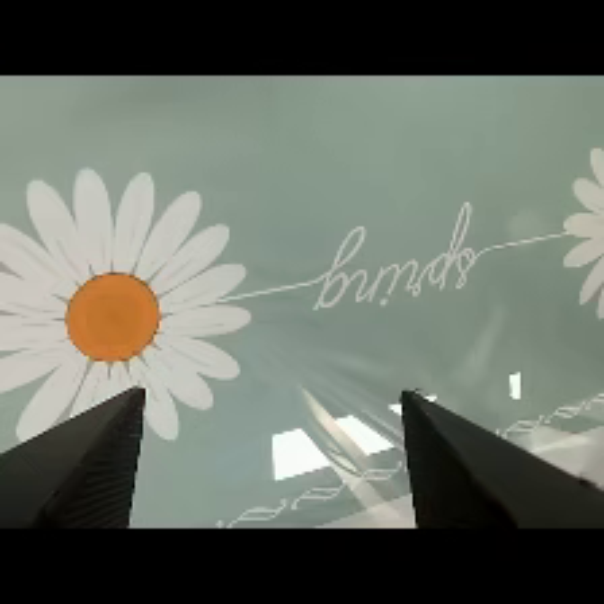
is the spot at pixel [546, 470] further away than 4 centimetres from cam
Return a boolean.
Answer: True
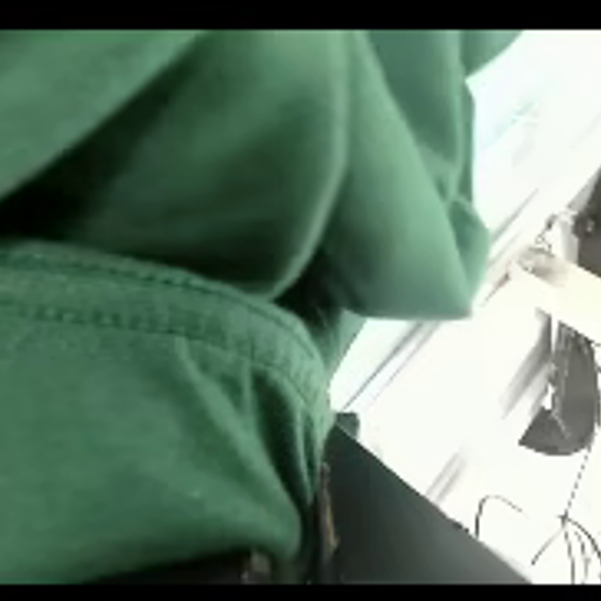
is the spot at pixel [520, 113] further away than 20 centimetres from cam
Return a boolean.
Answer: True
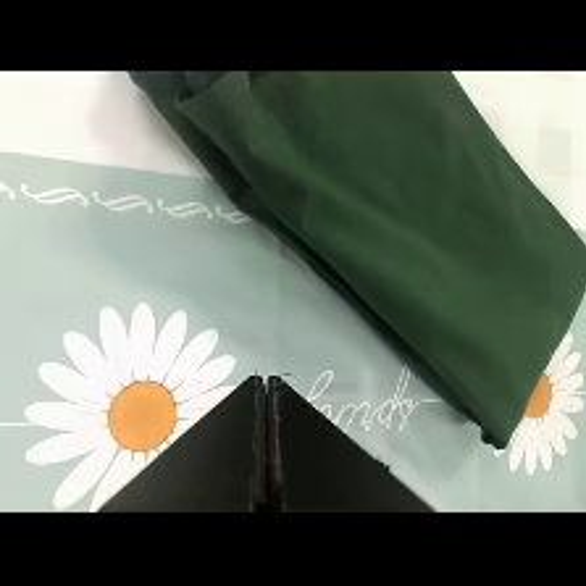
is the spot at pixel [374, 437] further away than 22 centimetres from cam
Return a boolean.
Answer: True
